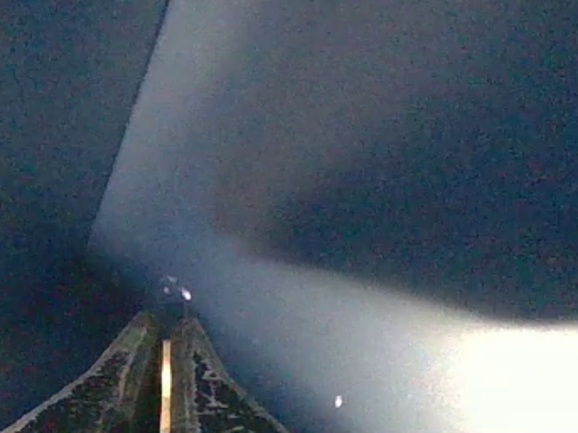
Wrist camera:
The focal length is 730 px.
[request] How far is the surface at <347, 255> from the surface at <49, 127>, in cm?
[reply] I get 6.3cm.
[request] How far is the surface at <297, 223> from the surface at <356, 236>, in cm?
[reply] I get 1.3cm.
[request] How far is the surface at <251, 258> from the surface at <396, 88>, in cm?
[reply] I get 5.1cm.
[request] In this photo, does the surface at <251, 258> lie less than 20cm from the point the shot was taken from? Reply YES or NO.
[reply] YES
